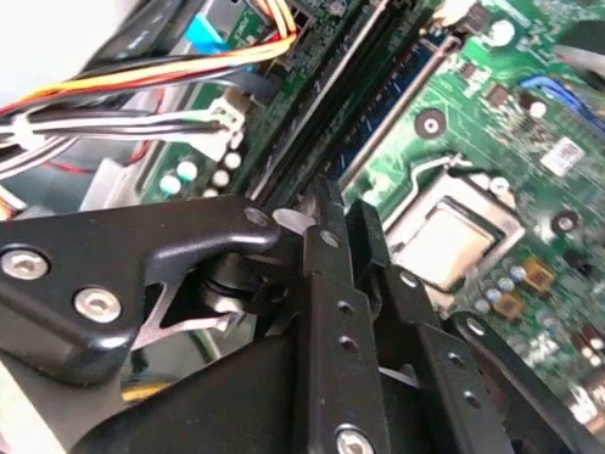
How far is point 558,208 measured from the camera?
0.664 feet

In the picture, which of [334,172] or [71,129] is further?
[334,172]

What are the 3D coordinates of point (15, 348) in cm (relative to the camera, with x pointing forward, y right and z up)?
(7.0, -4.2, -1.8)

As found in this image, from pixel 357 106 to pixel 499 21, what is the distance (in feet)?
0.187

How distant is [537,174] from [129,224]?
16.6 cm

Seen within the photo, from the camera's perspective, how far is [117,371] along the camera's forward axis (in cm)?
7.4

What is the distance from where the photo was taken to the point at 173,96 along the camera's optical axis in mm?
190

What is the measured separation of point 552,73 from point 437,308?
109 millimetres

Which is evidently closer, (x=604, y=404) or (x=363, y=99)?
(x=363, y=99)

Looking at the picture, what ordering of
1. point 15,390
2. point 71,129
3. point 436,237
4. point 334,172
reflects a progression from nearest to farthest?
point 15,390, point 71,129, point 334,172, point 436,237

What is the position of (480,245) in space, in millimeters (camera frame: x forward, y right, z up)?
(205, 76, -8)

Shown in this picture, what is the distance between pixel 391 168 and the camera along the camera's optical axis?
19.6 cm

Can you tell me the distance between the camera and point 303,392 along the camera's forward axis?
73mm

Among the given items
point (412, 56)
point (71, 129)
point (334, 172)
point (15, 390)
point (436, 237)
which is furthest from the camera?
point (436, 237)

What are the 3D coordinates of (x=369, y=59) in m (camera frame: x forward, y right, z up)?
(0.170, 0.023, 0.058)

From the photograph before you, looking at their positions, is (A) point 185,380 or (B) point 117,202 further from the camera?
(B) point 117,202

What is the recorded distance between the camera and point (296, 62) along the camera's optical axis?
0.583ft

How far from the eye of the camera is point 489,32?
17.1cm

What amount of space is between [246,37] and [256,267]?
0.331ft

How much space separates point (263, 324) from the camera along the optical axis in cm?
11.5

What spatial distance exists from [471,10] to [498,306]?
5.08 inches

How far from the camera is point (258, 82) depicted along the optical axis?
0.493 feet

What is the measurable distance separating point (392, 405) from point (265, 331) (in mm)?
40
